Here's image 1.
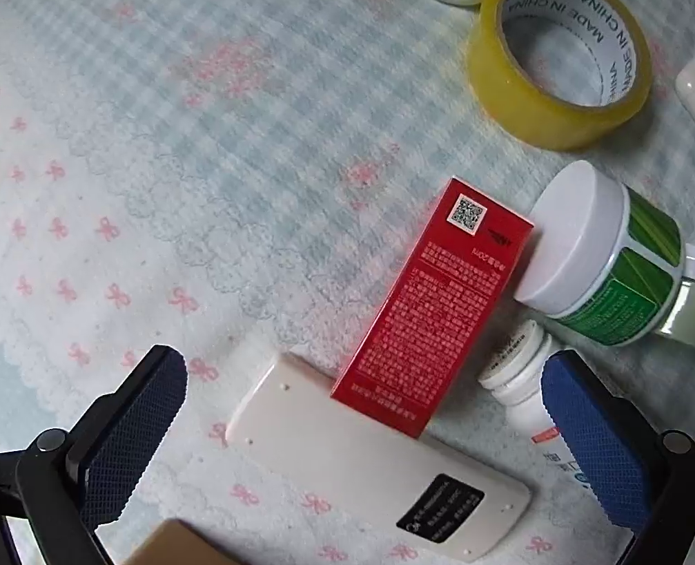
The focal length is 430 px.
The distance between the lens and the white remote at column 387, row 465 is 20.5 cm.
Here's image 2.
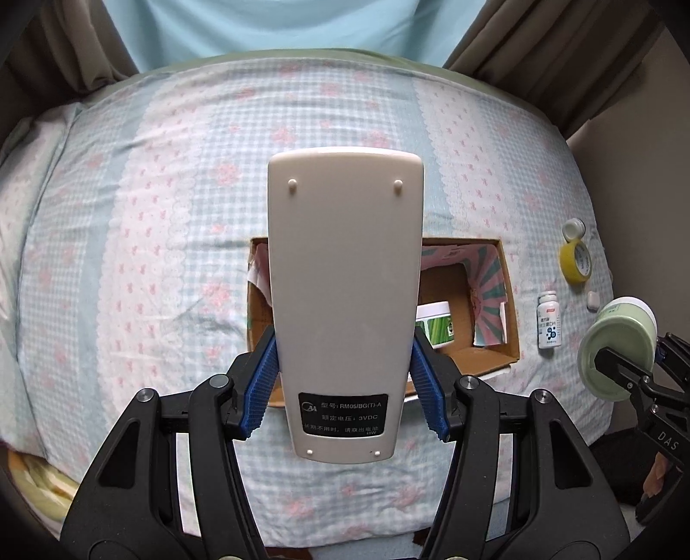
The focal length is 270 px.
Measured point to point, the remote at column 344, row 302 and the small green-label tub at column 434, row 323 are 24.8 cm apart.
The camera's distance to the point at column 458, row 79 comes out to 55.7 cm.
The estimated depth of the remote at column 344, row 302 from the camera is 9.6 cm.
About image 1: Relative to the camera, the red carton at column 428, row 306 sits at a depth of 16.7 cm.
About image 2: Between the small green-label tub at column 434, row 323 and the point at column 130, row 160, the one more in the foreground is the small green-label tub at column 434, row 323.
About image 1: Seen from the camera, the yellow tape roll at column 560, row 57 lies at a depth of 20.6 cm.
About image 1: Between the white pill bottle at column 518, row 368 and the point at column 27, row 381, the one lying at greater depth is the point at column 27, row 381.
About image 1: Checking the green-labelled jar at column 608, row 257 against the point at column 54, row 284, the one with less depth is the green-labelled jar at column 608, row 257.
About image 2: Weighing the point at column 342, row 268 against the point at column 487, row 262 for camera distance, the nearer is the point at column 342, row 268.
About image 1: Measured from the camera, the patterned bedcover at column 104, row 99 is 22.4 cm away.
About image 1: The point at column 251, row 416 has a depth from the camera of 20.9 cm.
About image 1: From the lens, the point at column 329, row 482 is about 20.7 cm away.
